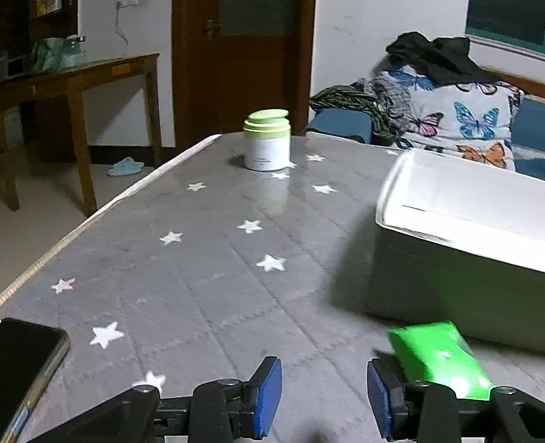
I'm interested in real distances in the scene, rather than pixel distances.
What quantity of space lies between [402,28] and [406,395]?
2.06 metres

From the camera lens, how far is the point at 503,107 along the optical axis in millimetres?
1447

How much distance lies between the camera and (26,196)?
90.83 inches

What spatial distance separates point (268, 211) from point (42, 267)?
24.1cm

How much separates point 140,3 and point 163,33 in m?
0.28

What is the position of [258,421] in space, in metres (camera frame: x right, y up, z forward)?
(-0.005, -0.056, 0.100)

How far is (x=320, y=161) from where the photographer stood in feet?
1.83

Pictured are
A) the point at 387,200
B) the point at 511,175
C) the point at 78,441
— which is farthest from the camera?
the point at 511,175

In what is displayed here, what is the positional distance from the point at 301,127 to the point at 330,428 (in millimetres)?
2112

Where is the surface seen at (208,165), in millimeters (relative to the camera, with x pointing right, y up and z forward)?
(-93, 80, 550)

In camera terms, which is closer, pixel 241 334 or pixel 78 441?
pixel 78 441

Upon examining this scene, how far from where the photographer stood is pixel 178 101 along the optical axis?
2.34 m

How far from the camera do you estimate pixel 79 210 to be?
202.9 centimetres

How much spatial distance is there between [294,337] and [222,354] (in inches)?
1.92

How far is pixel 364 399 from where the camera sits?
200 millimetres

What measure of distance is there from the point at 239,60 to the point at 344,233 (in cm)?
217.4

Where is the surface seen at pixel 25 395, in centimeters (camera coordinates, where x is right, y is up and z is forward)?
(-15.7, -9.8, 18.6)

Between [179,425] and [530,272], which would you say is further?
[530,272]

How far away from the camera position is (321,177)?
1.651ft

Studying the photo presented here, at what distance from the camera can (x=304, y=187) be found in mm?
474

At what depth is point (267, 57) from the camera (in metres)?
2.20

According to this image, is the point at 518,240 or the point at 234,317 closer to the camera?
the point at 234,317

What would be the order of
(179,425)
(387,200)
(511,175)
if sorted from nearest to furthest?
(179,425) → (387,200) → (511,175)
